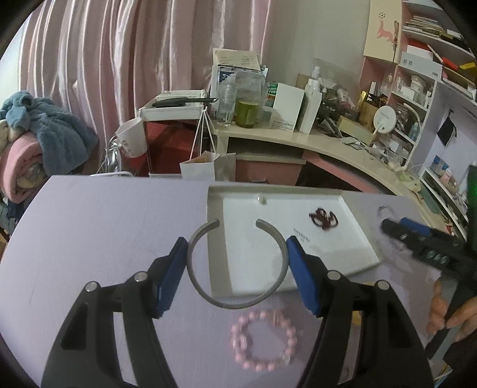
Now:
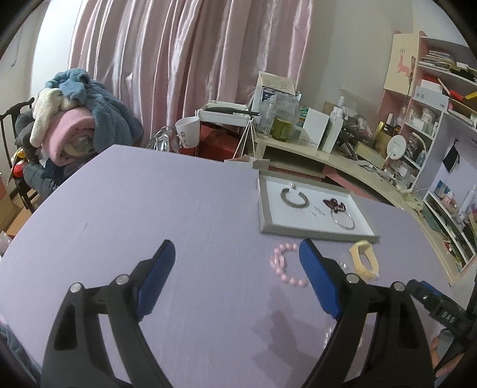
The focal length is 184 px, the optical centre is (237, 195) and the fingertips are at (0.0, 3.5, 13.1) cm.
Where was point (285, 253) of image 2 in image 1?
[249, 327]
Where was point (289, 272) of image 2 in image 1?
[255, 352]
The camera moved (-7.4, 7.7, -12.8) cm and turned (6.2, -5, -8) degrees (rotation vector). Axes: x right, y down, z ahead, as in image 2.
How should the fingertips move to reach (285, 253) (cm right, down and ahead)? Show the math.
Same point in image 1: (249, 327)
Lens distortion: too large to triangulate
Estimated depth ≈ 28.8 cm
Right of the camera ≈ 8.0 cm
Down from the camera ≈ 9.8 cm
Offset = (right, down, depth) - fingertips = (8.0, 9.8, 28.8) - (0.0, 3.5, 13.1) = (8.0, 6.3, 15.7) cm
If I closed now, would that point be between the fingertips? no
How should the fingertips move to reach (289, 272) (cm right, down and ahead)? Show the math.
Same point in image 1: (255, 352)
Lens distortion: too large to triangulate
Estimated depth ≈ 25.7 cm
Right of the camera ≈ 7.9 cm
Down from the camera ≈ 12.0 cm
Offset = (right, down, depth) - fingertips = (7.9, 12.0, 25.7) - (0.0, 3.5, 13.1) = (7.9, 8.5, 12.6) cm
If I closed now, would that point be between the fingertips? no
